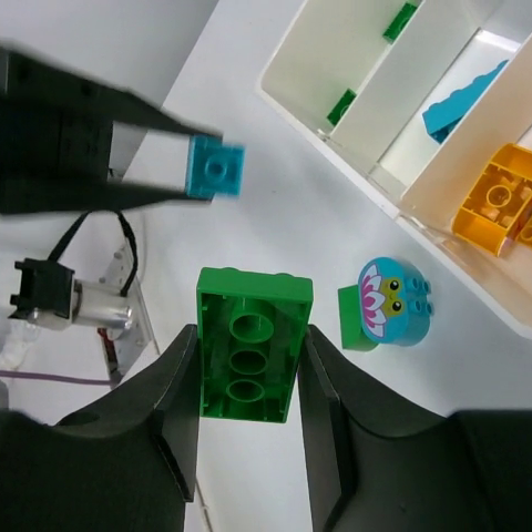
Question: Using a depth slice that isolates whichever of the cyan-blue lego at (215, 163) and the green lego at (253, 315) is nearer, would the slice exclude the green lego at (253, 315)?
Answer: no

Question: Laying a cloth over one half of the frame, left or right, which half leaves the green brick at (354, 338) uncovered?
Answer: left

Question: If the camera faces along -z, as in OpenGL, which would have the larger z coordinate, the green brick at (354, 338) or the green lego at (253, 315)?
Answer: the green lego

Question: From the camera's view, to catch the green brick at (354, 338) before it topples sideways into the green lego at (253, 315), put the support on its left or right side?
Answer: left

